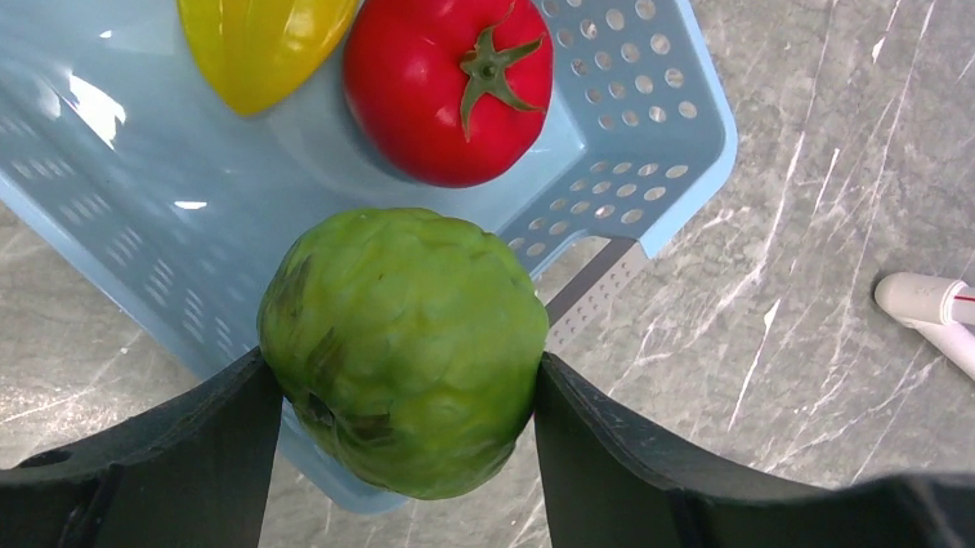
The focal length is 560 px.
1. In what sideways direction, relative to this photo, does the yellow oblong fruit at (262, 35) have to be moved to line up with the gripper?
Right
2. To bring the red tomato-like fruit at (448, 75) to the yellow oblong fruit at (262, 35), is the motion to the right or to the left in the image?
Left
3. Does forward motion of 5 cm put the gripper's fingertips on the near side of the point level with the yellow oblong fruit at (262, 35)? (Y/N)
Y
